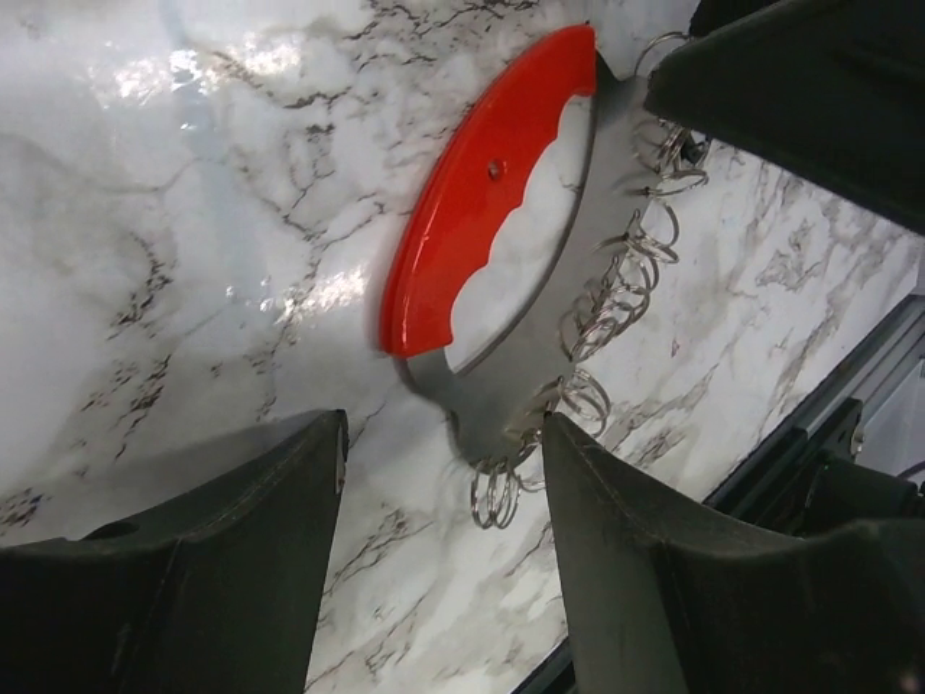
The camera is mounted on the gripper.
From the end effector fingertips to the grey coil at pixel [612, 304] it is 103 millimetres.
